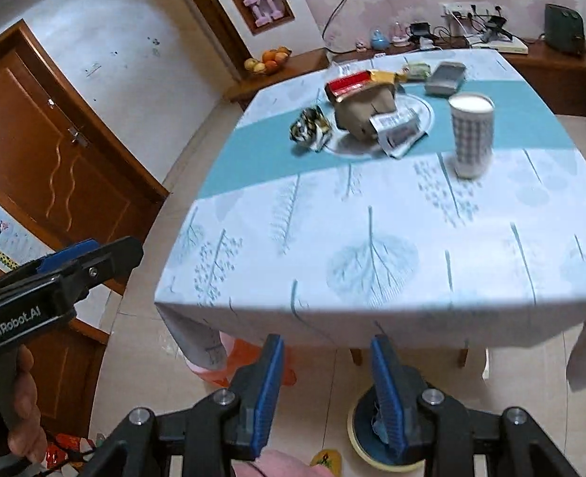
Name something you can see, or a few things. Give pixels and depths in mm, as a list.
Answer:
- red box (349, 82): 491 mm
- dotted paper cup (469, 134): 263 mm
- table (562, 234): 205 mm
- shiny crumpled wrapper (308, 128): 446 mm
- crumpled brown paper bag (364, 109): 366 mm
- yellow-rimmed bin (367, 433): 604 mm

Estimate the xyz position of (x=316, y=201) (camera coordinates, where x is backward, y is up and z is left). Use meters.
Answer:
(-0.385, 0.049, -0.031)

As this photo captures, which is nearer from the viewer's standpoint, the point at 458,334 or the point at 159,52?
the point at 458,334

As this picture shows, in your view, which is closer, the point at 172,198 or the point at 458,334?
the point at 458,334

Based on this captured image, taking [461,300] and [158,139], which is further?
[158,139]

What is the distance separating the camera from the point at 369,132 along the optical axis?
390mm

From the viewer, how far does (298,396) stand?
871mm

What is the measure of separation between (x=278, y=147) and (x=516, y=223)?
0.408 m

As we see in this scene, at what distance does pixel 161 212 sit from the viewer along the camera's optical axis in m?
2.099

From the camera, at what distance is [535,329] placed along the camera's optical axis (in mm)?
221

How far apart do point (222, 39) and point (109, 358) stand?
3311 millimetres

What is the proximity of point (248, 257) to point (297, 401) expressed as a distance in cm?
71.0

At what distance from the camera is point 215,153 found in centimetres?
225.3

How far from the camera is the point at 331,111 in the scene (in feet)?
1.707

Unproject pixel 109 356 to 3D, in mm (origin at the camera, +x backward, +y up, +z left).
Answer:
(-1462, -704, 1201)

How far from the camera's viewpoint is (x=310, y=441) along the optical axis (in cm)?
76.1

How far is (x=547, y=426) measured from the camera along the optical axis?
0.443m

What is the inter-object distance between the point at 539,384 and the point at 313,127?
915mm
